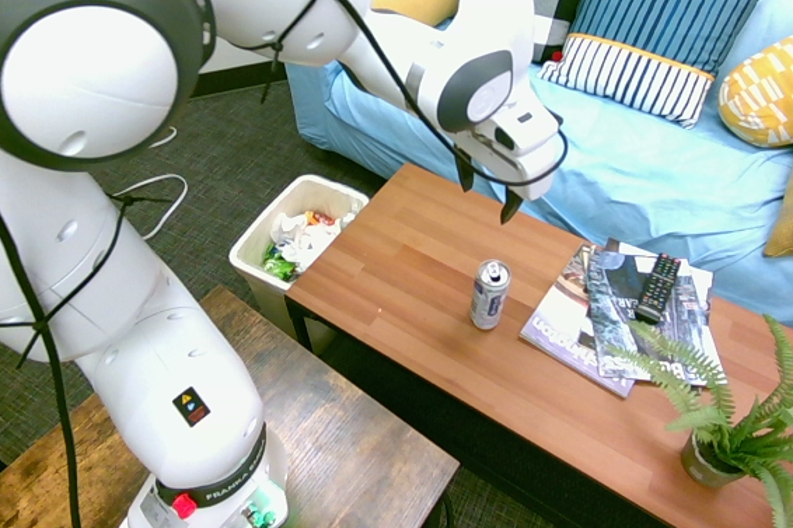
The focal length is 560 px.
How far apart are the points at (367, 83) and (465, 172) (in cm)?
26.6
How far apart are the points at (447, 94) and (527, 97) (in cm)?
16.1
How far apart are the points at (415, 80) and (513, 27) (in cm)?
11.9
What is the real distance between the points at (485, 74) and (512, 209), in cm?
27.5
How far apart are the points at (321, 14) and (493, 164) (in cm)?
42.2
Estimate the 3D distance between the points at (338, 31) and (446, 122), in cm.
21.8
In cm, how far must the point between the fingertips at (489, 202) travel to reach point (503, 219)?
4.7
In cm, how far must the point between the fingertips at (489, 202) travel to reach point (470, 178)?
4.7
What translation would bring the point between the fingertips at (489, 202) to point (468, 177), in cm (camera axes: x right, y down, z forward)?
-3.2, -3.8, 0.2
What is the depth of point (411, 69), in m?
0.58
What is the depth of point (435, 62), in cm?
56.3
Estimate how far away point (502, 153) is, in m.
0.71
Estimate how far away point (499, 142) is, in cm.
68.3
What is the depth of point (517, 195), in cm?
75.9
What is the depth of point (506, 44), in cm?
58.8
